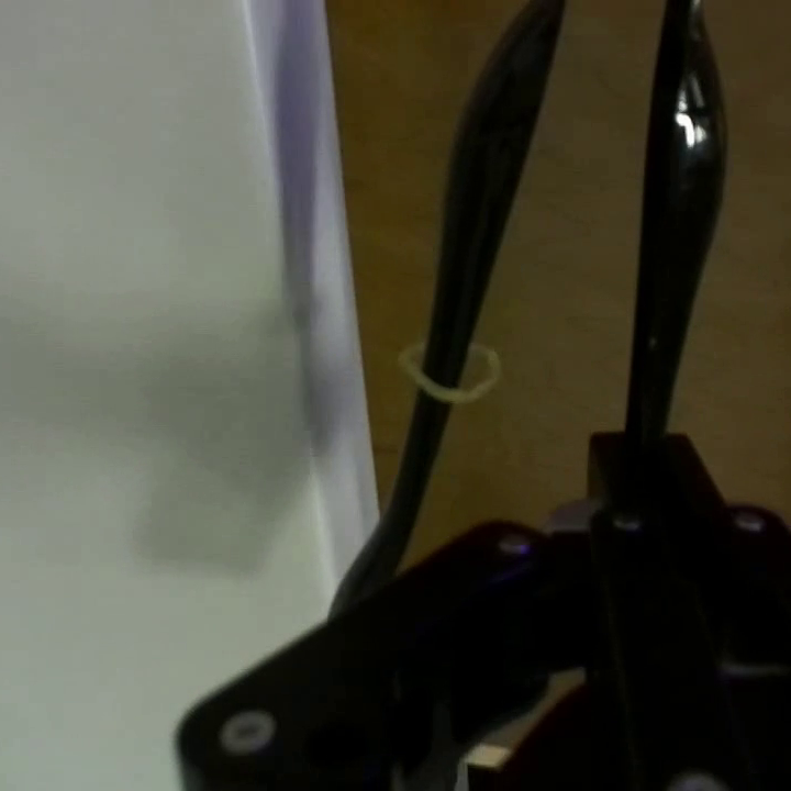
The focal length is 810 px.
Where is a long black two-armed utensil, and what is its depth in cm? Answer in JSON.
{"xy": [683, 185], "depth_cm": 12.8}
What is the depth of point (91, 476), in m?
0.226
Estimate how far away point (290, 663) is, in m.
0.095
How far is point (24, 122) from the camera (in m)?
0.181
